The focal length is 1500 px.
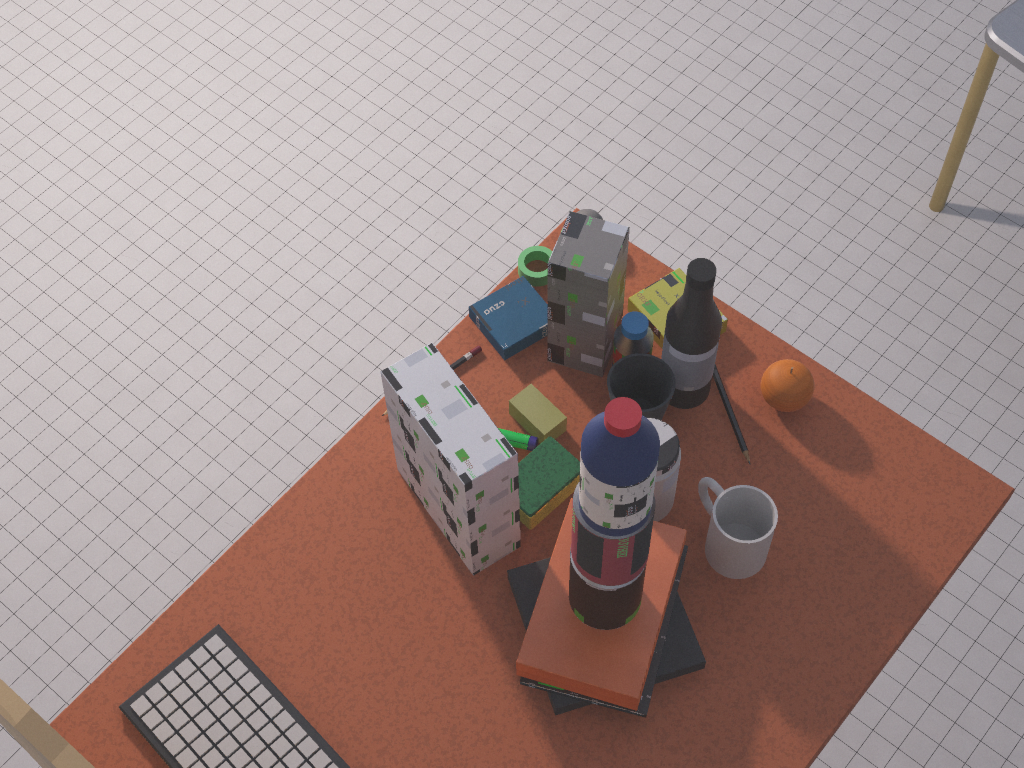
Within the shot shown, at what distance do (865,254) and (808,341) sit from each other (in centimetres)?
22.8

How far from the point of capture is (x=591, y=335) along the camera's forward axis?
1.68 meters

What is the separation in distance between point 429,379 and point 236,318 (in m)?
1.31

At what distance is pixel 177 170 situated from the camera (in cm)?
291.6

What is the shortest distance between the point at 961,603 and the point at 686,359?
40.24 inches

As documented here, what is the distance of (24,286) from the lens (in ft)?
9.12

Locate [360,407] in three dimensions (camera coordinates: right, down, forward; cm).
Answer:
(-26.5, 4.1, 263.0)

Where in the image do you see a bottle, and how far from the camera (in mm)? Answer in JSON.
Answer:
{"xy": [618, 469], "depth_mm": 1226}

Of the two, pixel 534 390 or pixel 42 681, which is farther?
pixel 42 681

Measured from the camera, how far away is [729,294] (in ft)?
8.99

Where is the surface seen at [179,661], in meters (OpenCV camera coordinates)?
(-0.345, 0.288, 1.559)

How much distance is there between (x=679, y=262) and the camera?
9.120ft

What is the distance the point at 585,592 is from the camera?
4.745 feet

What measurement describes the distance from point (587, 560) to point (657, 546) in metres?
0.19

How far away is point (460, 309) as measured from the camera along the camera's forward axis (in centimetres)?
273.4

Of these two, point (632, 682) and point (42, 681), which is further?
point (42, 681)

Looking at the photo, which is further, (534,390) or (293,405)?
(293,405)

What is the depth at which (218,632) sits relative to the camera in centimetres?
157.5

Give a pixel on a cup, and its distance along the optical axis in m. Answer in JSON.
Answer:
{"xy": [643, 383], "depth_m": 1.705}
